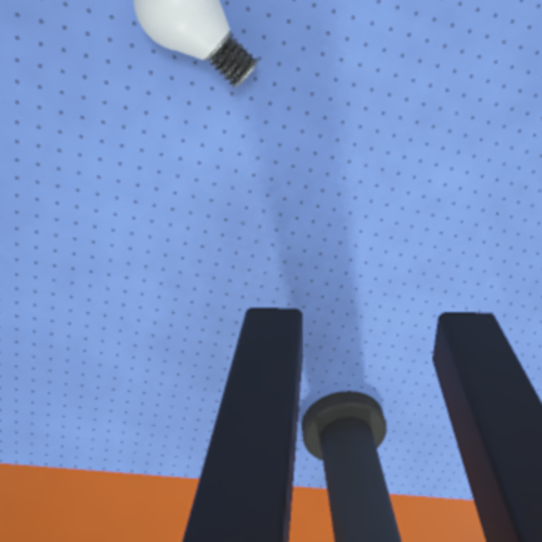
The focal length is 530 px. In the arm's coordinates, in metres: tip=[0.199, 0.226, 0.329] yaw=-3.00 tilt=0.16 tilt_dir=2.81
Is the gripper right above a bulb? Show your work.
Bulb: pixel (189, 17)
Spot straight below the gripper: (281, 71)
Error right in the image ≈ -0.056 m
Error up in the image ≈ 0.039 m
Image right, in the arm's axes = (cos(yaw), sin(yaw)) = (cos(-3.00), sin(-3.00)) = (-0.990, -0.141)
Image up, in the arm's axes = (-sin(yaw), cos(yaw)) = (0.141, -0.990)
Move = error right · image right + error up · image up = -0.056 · (-0.990, -0.141) + 0.039 · (0.141, -0.990) = (0.061, -0.031) m
Target = tip + move = (0.199, 0.226) + (0.061, -0.031) = (0.260, 0.195) m
Distance to move = √(0.061² + (-0.031)²) = 0.068 m
Lined up (within 0.02 m)? 0.068 ≥ 0.02, so no
